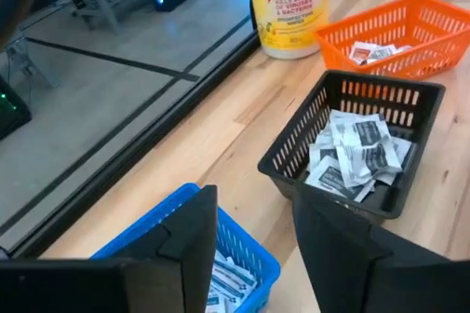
Printed on a clear overhead transparency and flipped over, which side of the thin white packet at (x=325, y=178) would the narrow white packet at (x=401, y=144) show up on, left or right?
Options: right | left
Answer:
left
If you kept only the pixel columns with index below width / 2, would the thin white packet at (x=325, y=178) still be visible?
Options: no | yes
Answer:
no
If a tool sits on the right side of the narrow white packet at (x=401, y=144) in the camera's view and pushes it sideways, will the narrow white packet at (x=401, y=144) move away from the gripper?
Options: yes | no
Answer:
no
